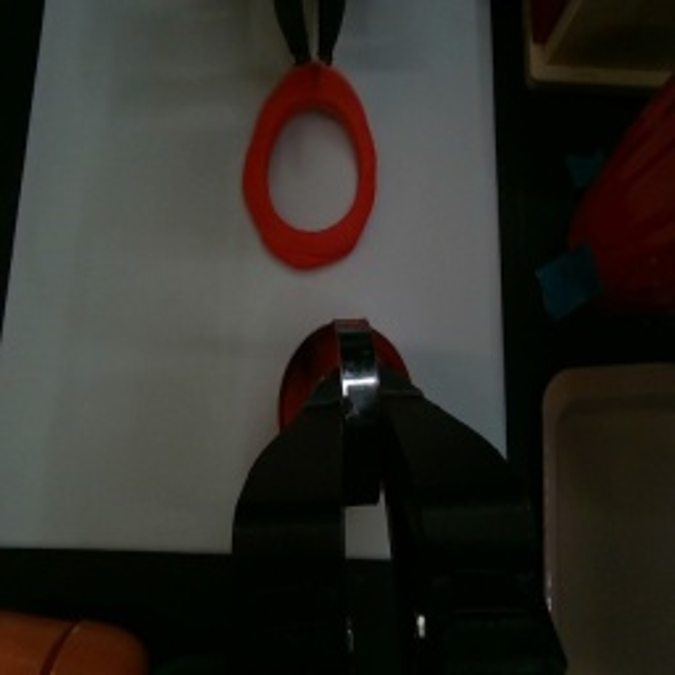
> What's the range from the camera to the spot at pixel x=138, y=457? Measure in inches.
I'd estimate 8.5 in.
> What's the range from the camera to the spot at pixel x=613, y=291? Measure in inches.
I'd estimate 8.3 in.
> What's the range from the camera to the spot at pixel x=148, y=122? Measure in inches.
I'd estimate 9.5 in.
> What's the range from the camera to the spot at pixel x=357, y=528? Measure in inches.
I'd estimate 8.5 in.
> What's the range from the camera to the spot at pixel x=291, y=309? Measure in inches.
I'd estimate 9.0 in.
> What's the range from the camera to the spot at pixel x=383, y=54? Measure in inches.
I'd estimate 9.8 in.
